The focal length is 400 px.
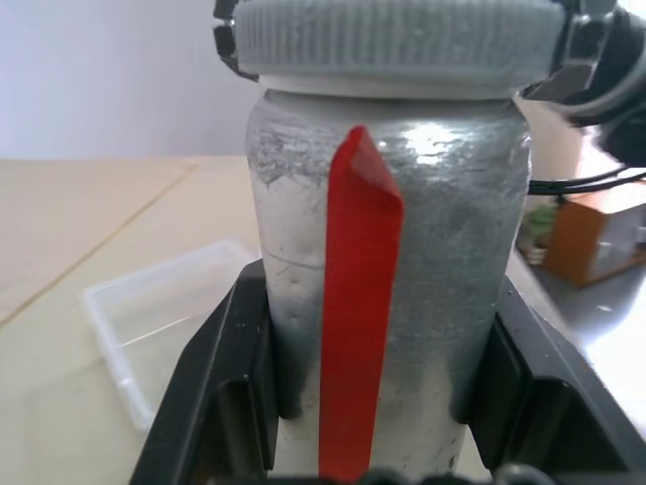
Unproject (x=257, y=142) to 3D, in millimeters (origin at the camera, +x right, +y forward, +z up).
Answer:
(-11, 61, 15)

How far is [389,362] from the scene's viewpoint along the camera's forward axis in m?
0.063

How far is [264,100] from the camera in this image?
63 mm

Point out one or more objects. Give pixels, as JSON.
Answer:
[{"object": "jar", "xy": [389, 273]}]

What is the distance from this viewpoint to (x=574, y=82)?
0.198ft

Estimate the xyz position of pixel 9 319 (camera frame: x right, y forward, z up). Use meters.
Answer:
(-0.255, 0.312, -0.064)

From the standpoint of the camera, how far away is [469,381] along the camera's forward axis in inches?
2.76

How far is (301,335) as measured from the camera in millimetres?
65

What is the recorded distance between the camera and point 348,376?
6.2cm

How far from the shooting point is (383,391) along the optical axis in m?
0.066

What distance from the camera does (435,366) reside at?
0.209 feet

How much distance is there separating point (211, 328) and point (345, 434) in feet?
0.096

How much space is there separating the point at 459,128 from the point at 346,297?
0.093 ft
